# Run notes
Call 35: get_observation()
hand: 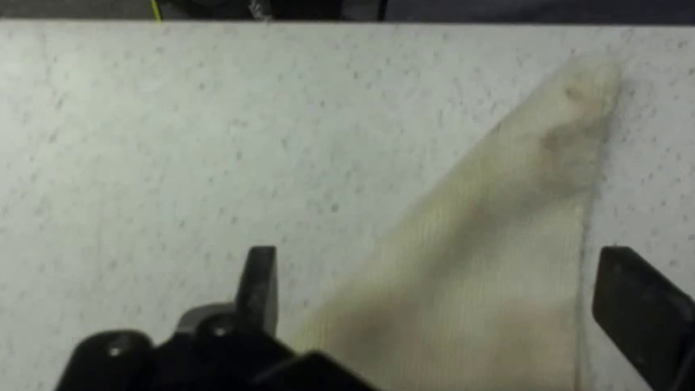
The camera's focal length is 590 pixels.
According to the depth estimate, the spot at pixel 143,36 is 219 mm from the camera.
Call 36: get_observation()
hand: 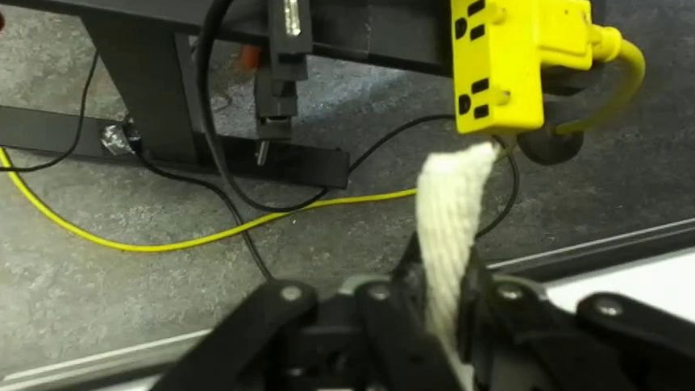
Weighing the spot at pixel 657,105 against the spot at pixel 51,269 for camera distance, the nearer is the spot at pixel 51,269.
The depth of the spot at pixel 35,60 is 1102 mm.
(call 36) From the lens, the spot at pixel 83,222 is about 1075 mm away.
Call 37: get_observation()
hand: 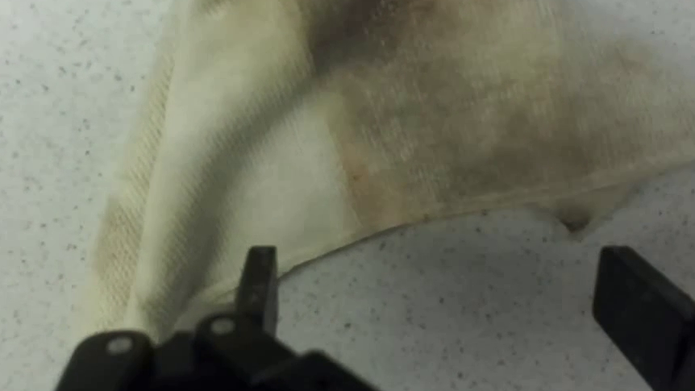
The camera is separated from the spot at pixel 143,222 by 188 mm.
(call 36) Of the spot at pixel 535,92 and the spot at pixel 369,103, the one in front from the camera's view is the spot at pixel 535,92.
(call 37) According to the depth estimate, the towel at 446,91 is 200 mm from the camera.
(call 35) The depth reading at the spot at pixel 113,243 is 211 mm.
